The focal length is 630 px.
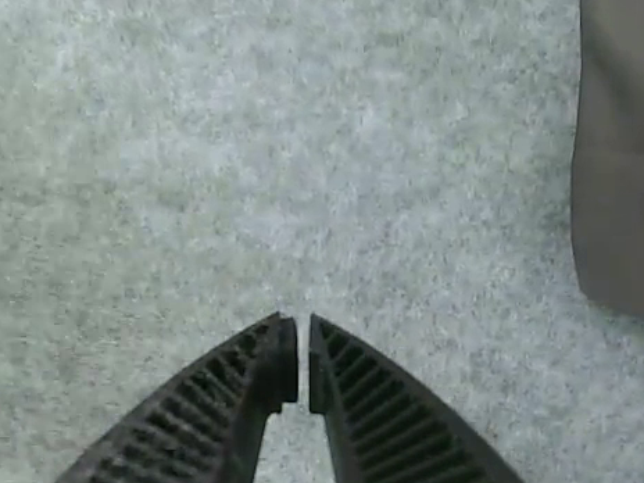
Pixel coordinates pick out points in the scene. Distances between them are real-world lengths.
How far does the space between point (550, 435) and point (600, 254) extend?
64 mm

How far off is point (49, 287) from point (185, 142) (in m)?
0.071

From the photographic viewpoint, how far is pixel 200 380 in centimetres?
11.0

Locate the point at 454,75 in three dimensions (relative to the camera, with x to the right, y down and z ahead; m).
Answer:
(0.042, -0.053, 0.202)

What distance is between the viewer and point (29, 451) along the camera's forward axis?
0.227m

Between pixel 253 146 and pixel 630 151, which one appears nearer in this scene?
pixel 630 151

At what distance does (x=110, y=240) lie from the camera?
0.220 metres

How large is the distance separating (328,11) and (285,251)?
8.0 cm

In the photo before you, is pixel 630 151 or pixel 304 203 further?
pixel 304 203

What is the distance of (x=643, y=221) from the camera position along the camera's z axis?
16.8 centimetres

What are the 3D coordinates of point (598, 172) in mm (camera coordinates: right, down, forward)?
(79, -20, 179)

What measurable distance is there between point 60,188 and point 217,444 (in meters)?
0.155

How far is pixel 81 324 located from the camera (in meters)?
0.222

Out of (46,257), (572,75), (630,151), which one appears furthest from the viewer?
(46,257)

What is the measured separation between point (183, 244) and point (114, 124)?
0.048 m

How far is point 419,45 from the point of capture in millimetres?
203

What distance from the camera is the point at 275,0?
20.9 cm

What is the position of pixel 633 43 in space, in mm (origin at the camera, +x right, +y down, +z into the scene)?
(89, -57, 181)

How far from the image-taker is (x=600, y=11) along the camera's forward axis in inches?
7.44

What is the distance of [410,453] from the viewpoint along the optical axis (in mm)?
92

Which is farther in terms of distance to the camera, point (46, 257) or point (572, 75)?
point (46, 257)

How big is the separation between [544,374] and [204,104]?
14.2 centimetres

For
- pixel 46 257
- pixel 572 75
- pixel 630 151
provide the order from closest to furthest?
pixel 630 151
pixel 572 75
pixel 46 257
